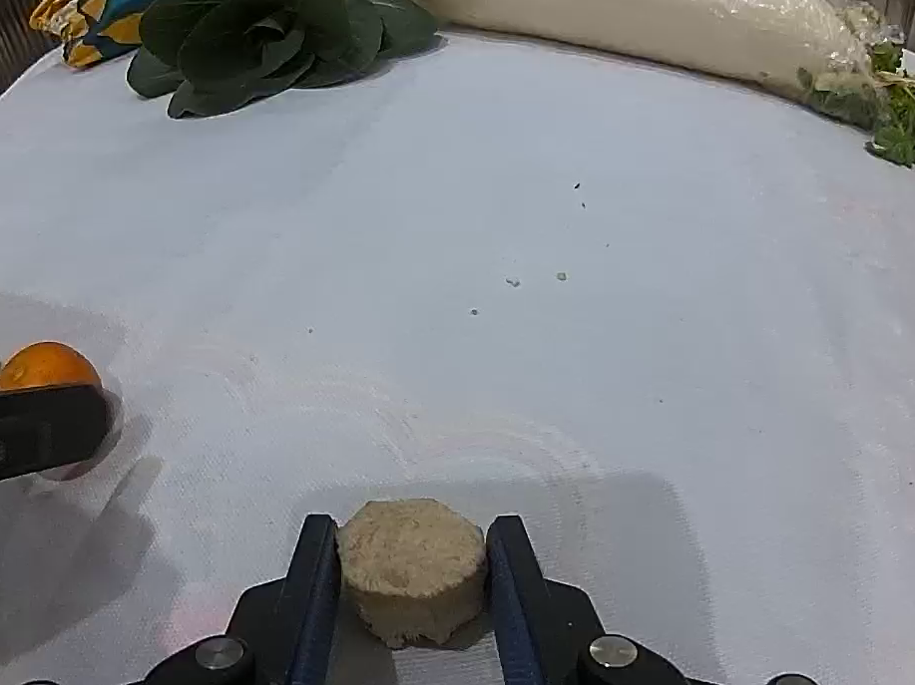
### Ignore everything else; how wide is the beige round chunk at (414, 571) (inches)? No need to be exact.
1 inch

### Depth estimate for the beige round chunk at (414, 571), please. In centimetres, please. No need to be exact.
11 centimetres

